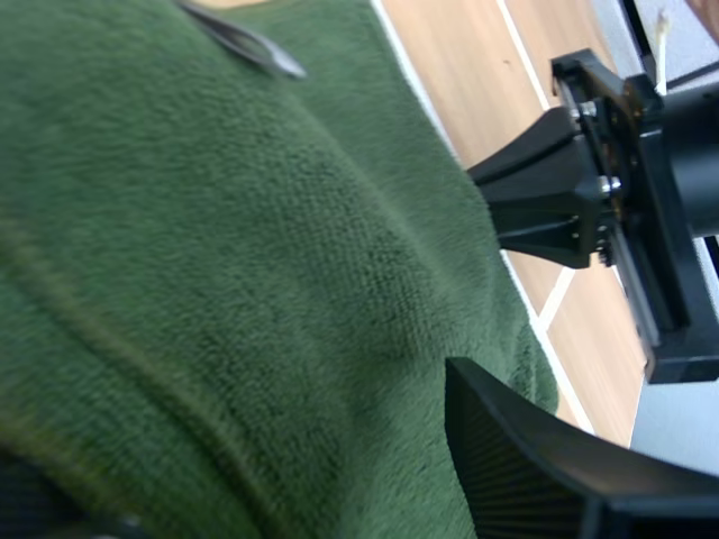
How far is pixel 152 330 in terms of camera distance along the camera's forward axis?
0.083 metres

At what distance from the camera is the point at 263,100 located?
0.352 feet

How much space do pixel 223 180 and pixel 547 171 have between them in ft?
0.388

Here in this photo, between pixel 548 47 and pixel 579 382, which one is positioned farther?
pixel 548 47

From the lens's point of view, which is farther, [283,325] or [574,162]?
[574,162]

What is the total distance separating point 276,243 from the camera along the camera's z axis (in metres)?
0.102

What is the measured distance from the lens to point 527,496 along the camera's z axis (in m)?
0.063

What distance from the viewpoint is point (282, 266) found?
0.102 meters

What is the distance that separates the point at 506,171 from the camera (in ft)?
0.567

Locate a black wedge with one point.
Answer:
(506, 197)

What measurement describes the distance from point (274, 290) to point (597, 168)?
0.121m

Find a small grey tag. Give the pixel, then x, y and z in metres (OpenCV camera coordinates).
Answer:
[242,43], at (-0.031, -0.056, 0.109)

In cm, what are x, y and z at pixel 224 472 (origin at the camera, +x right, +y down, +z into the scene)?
(-2.8, 4.1, 8.6)

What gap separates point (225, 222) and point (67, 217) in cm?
2.9

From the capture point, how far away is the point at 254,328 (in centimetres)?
9.5

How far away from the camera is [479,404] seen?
0.268 feet

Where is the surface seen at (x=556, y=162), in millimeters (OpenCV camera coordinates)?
(70, -38, 159)

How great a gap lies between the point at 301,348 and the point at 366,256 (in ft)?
0.095

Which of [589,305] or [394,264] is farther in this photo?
[589,305]
